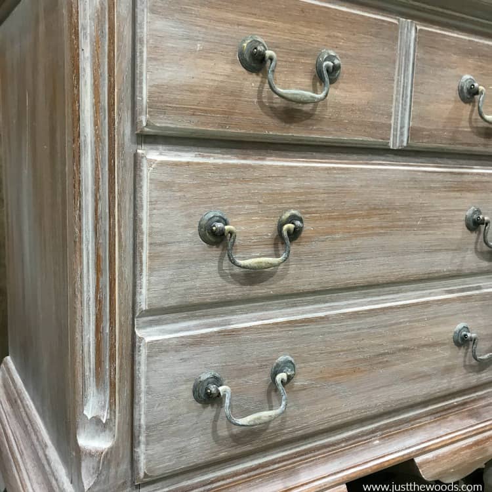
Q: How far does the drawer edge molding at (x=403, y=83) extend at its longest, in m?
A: 0.135m
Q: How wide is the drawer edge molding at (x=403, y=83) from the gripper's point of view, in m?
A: 0.018m
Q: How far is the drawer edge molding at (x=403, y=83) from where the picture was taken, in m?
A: 0.796m
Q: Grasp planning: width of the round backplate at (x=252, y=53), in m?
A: 0.034m
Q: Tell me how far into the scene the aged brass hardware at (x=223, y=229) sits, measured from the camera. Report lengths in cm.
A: 70.6cm
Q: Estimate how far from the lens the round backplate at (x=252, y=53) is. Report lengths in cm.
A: 69.7cm
